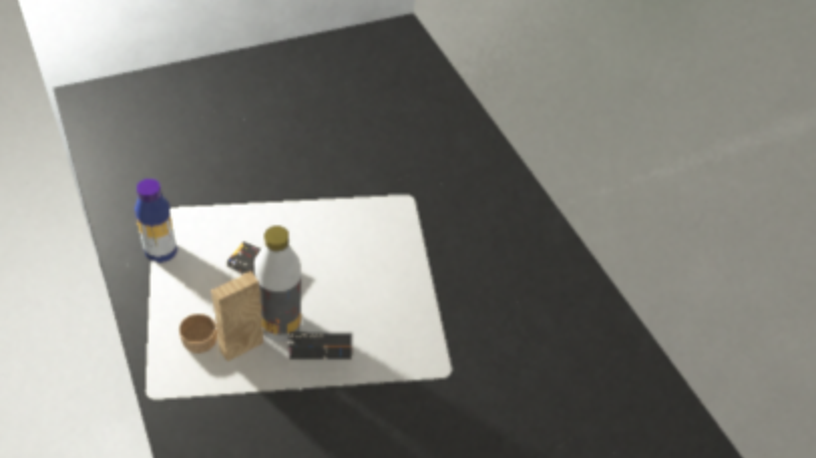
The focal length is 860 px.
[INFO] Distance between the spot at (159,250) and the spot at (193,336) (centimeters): 14.0
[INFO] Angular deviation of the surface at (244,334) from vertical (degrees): 0
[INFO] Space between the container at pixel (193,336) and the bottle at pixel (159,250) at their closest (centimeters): 11.8
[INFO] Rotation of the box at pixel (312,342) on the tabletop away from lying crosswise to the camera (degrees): 4
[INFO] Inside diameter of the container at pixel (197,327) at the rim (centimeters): 4.4
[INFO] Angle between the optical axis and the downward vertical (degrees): 43
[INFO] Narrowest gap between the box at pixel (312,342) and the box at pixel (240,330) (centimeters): 3.3
